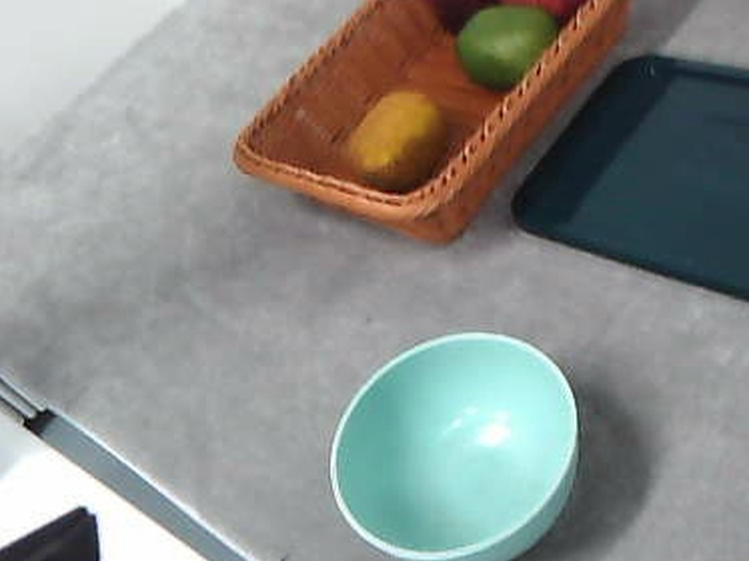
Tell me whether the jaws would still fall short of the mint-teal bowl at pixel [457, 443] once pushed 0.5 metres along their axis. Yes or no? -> No.
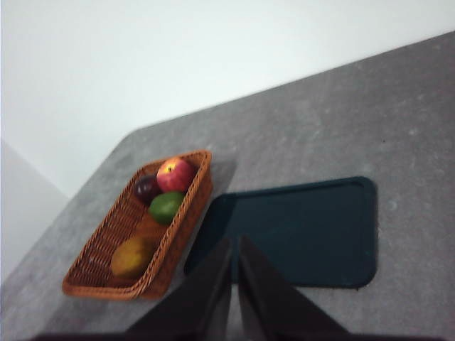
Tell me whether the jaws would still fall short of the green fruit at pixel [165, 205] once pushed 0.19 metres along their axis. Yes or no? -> Yes.
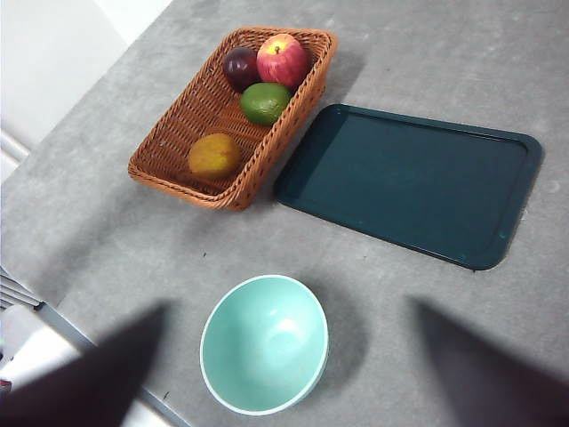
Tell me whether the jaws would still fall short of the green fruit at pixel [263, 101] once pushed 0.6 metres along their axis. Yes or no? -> No.
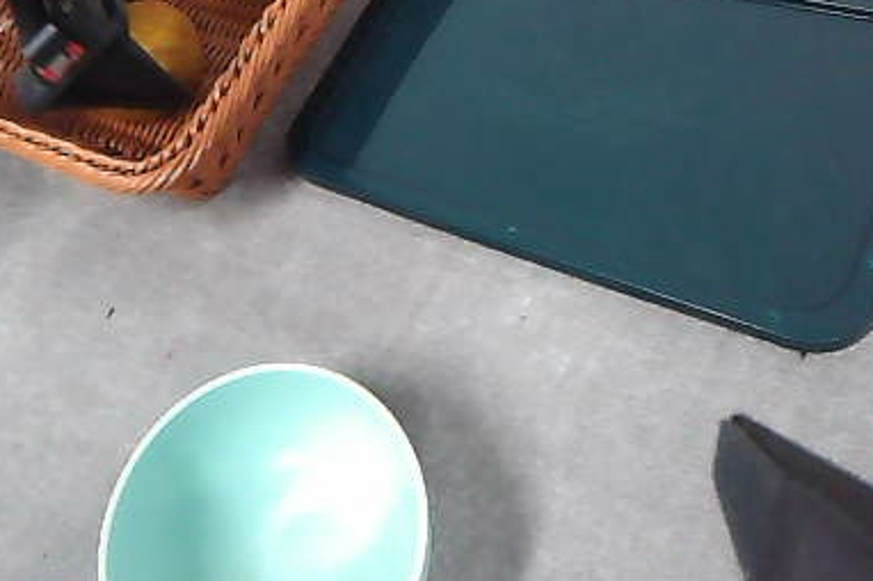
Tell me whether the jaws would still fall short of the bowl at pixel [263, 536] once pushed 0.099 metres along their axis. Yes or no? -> Yes.
